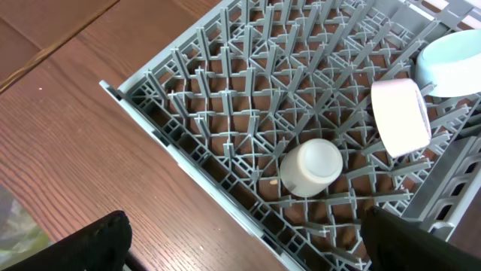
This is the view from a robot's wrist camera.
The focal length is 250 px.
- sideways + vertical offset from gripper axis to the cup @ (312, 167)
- right by 85 millimeters, then down by 92 millimeters
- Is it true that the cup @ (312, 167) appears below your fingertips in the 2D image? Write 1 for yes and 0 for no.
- 0
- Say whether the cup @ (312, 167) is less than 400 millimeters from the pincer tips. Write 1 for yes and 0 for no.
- 1
